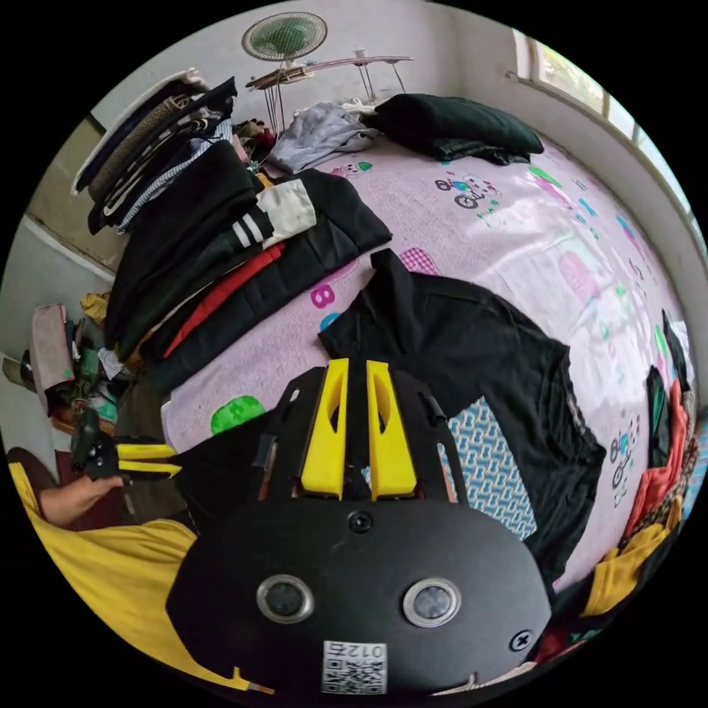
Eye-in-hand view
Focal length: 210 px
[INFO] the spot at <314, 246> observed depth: 12.2 in
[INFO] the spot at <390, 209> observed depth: 14.1 in
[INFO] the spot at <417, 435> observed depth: 2.9 in
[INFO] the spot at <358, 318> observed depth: 11.6 in
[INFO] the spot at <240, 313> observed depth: 12.3 in
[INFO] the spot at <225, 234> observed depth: 8.7 in
